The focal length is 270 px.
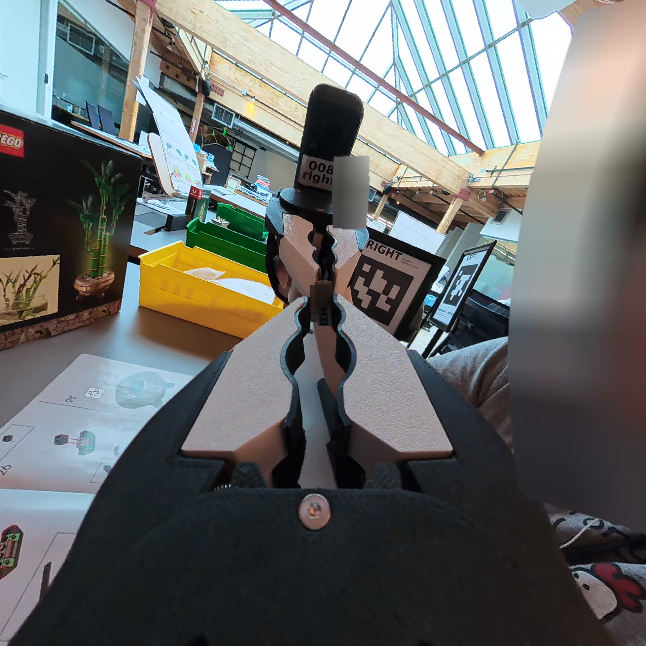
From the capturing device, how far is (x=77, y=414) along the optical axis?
30.1 centimetres

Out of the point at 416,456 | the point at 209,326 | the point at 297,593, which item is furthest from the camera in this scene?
the point at 209,326

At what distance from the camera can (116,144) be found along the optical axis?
331.5 cm

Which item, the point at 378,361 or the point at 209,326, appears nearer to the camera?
the point at 378,361

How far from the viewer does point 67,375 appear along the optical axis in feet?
1.108

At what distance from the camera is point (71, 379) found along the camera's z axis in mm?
334

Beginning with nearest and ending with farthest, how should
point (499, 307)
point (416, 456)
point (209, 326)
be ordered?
point (416, 456)
point (209, 326)
point (499, 307)

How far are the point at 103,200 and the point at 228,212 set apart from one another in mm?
1237

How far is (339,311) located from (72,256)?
0.431m

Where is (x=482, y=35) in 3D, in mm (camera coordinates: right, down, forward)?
(2651, -4764, 4491)

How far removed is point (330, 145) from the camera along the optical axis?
23.5 centimetres

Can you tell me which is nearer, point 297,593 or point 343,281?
point 297,593

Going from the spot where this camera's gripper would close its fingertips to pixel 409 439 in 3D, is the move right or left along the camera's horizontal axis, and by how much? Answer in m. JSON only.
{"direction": "right", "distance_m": 0.022}

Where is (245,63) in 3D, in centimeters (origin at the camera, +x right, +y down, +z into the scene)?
(-141.9, -475.6, 495.9)

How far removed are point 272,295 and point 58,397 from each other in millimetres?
422

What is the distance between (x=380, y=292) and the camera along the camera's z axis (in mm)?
735

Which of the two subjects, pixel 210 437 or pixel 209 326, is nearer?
pixel 210 437

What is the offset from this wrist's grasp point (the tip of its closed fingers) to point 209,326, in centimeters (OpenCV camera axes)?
(-23.7, 2.1, 41.5)

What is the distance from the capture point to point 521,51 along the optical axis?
13.988 feet

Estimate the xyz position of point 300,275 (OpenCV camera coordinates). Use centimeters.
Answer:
(-1.5, -3.2, 18.3)

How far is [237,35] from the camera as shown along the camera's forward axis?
15.749ft

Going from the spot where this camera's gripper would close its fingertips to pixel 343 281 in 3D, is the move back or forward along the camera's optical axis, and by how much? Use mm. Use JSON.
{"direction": "forward", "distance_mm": 32}

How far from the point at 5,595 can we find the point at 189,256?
2.063 feet

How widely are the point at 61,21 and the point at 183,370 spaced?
7854 mm

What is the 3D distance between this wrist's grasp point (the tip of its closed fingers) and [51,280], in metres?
0.407

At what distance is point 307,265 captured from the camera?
0.599 ft

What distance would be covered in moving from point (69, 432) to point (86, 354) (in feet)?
0.460
